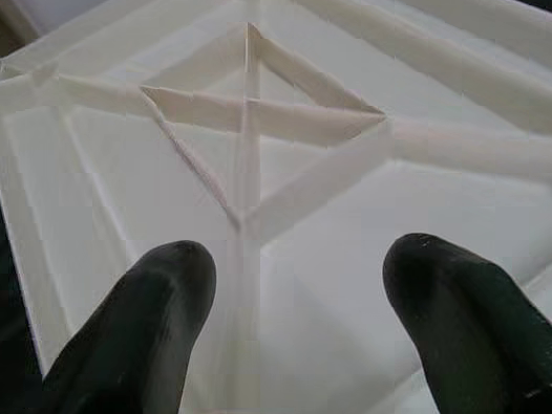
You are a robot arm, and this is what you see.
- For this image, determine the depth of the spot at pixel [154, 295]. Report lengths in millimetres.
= 70
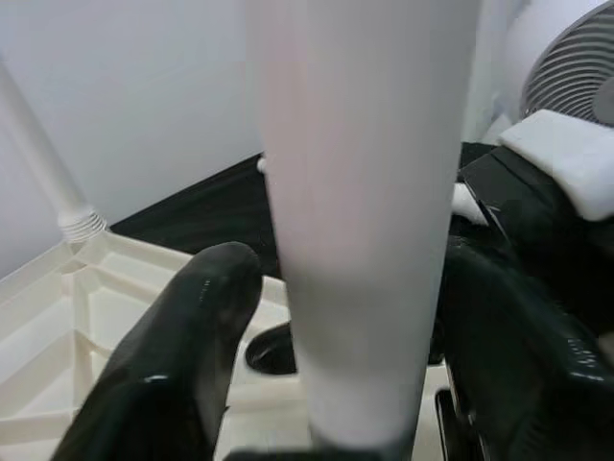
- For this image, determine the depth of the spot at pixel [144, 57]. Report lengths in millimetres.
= 490
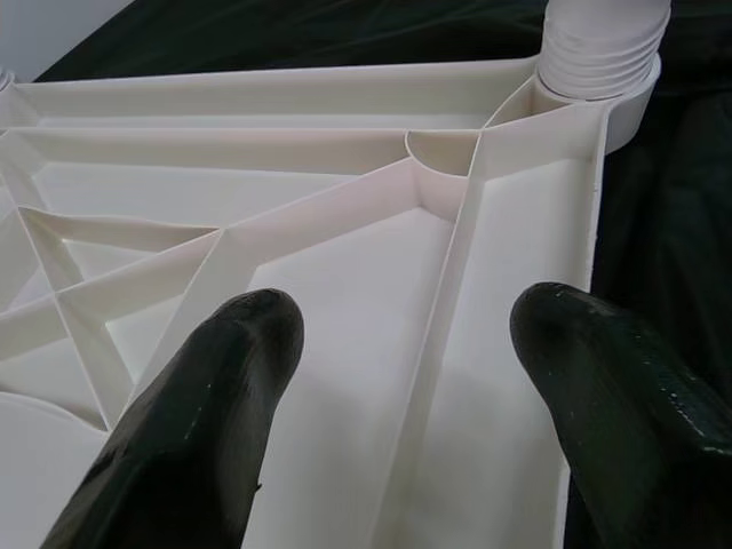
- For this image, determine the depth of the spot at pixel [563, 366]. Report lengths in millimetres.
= 81
